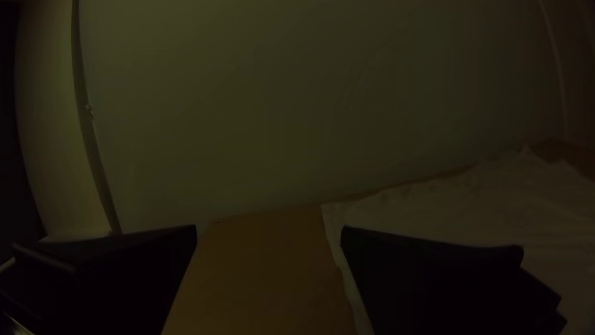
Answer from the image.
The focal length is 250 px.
Operator: Give me the direct distance from the point at column 300, row 198 to the point at column 106, row 6. (in inches)
Robot: 32.1 inches.
Operator: Give me the direct distance from the point at column 293, row 151 to the point at column 280, row 59. (in inches)
Robot: 8.5 inches.
Operator: Give me the direct distance from the point at column 308, row 283 to the point at column 399, row 189. (in inches)
Robot: 12.1 inches.
